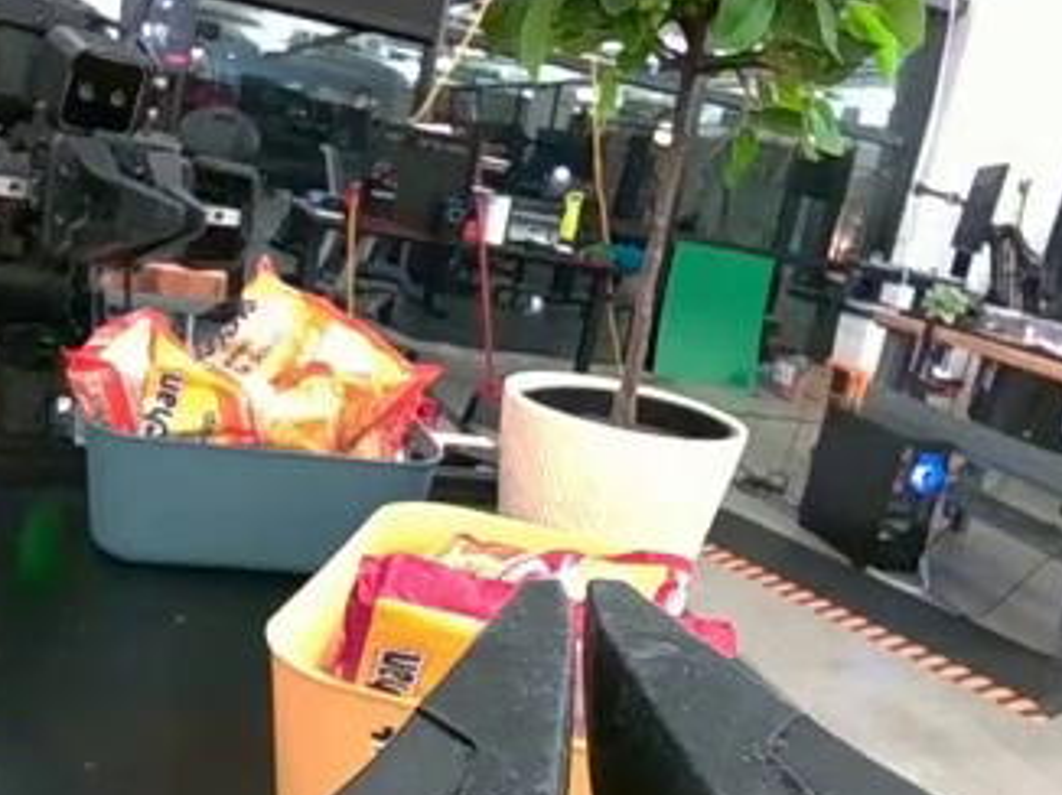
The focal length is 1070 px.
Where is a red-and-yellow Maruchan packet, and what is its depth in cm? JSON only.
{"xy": [193, 399], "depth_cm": 55.3}
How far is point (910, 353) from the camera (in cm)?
377.9
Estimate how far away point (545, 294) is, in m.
4.844
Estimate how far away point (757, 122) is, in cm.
51.5
